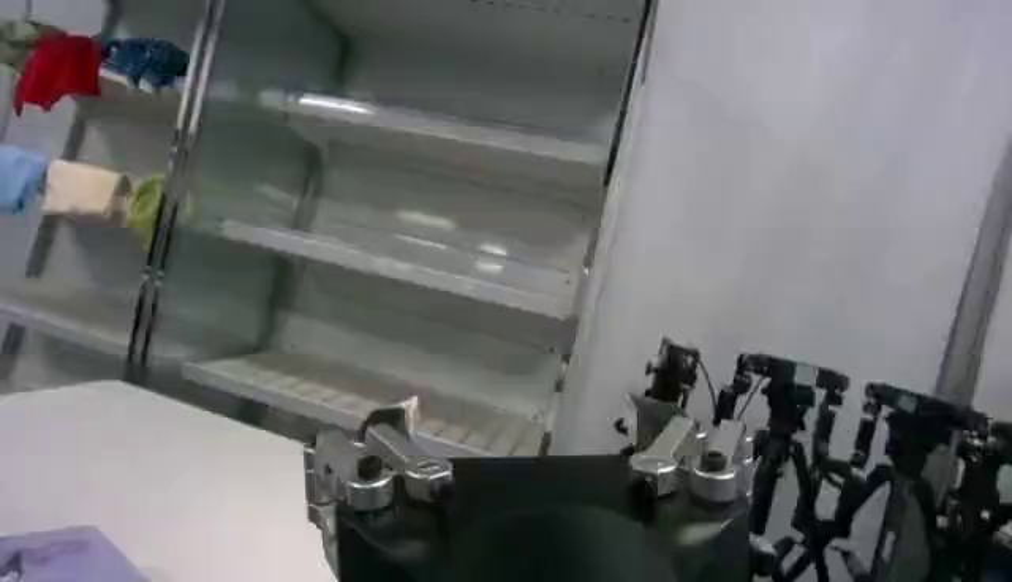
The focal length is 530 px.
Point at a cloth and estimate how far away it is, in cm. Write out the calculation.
Location: (60, 70)
Edge pixels: (57, 35), (57, 102)
Span in pixels = 102 - 35 = 67 px
Actual span ≈ 17.4 cm
Depth = focal length * actual span / span in pixels = 530 * 17.4 / 67 = 137.6 cm
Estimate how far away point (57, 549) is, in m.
0.442
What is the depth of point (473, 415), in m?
1.424
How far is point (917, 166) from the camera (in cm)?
151.8
